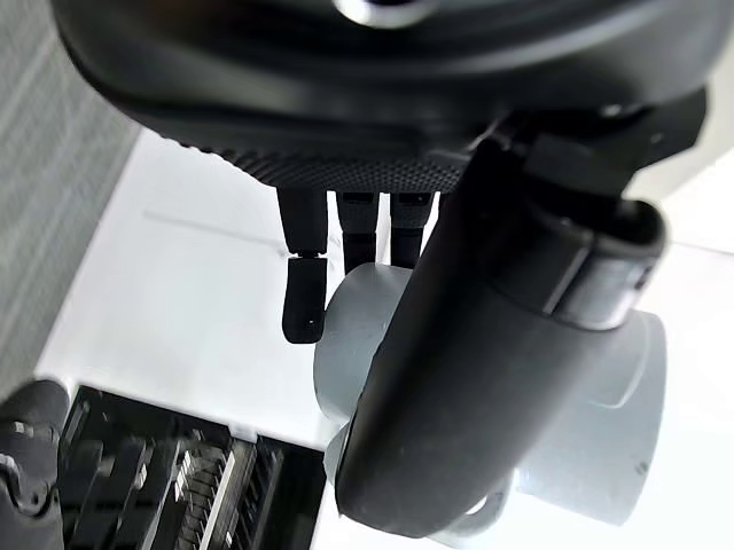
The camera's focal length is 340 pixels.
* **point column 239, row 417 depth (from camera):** 29.1 inches
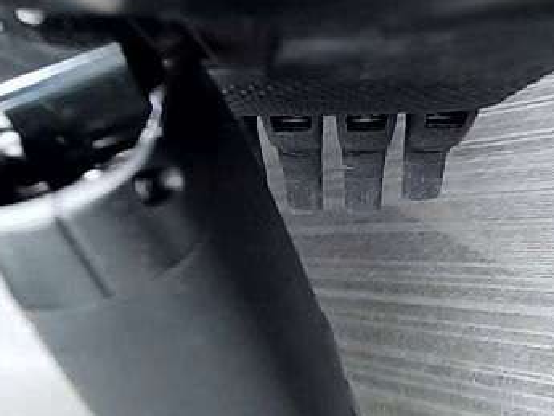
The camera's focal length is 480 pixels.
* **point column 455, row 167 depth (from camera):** 27.2 inches
